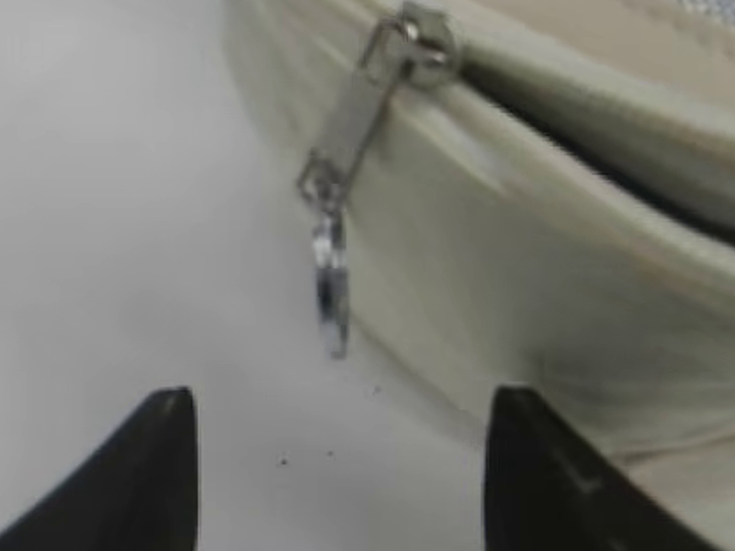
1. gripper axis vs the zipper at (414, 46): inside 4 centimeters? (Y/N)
N
